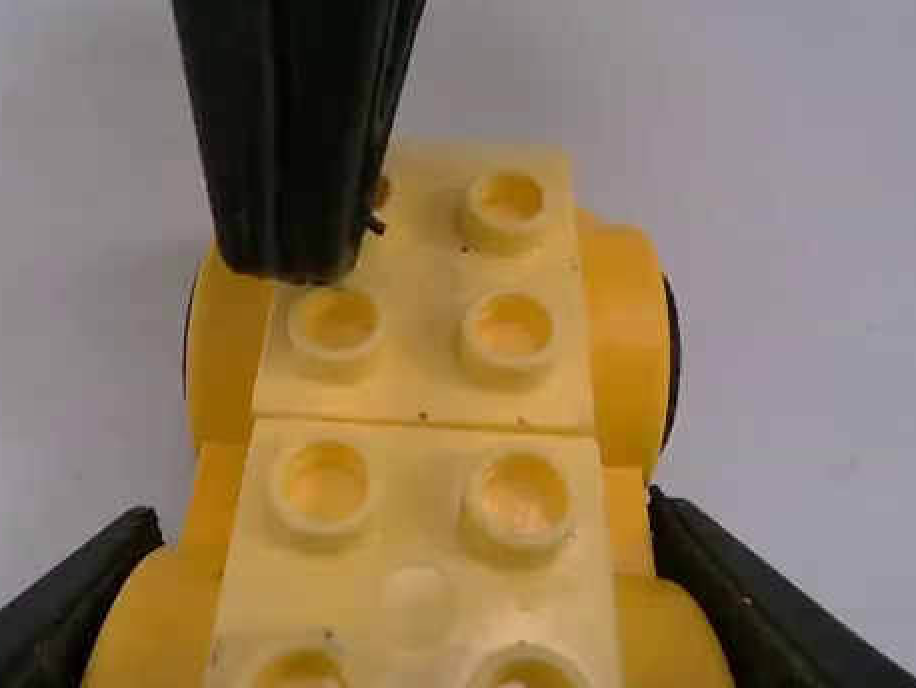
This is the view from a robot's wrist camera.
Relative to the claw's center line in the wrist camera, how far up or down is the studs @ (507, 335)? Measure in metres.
0.03 m up.
